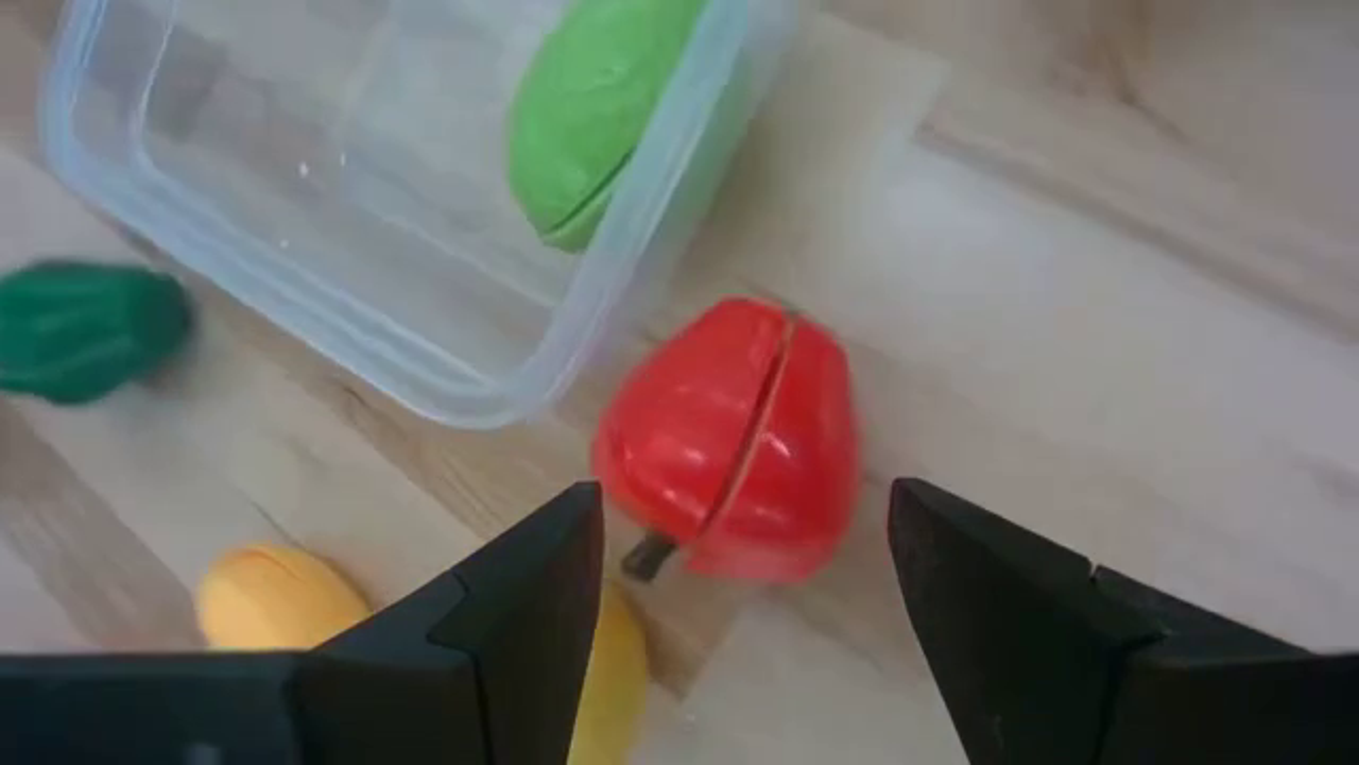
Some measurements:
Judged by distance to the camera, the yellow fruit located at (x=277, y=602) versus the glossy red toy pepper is farther.
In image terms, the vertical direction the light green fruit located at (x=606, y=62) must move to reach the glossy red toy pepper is down.
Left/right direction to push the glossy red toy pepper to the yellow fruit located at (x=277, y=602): left.
